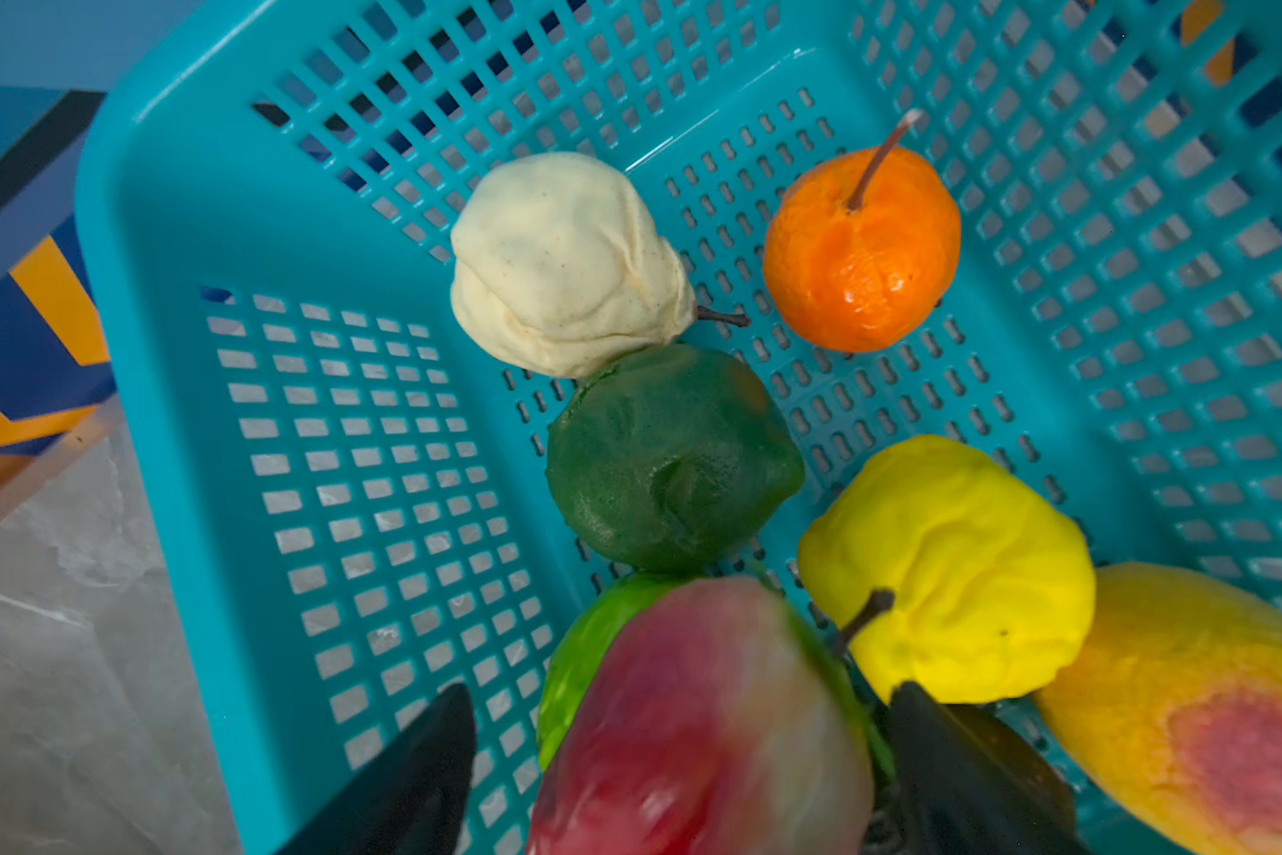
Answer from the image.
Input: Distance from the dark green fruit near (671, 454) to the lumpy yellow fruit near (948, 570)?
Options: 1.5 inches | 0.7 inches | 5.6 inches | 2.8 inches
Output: 2.8 inches
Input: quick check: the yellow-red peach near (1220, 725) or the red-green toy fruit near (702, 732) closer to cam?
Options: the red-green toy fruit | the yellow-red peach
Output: the red-green toy fruit
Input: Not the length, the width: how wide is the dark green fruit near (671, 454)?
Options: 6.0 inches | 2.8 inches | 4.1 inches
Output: 2.8 inches
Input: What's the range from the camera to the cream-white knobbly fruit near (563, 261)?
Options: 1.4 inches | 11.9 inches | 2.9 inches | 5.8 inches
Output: 5.8 inches
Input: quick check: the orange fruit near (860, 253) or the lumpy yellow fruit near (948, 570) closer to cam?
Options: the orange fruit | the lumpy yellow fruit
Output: the lumpy yellow fruit
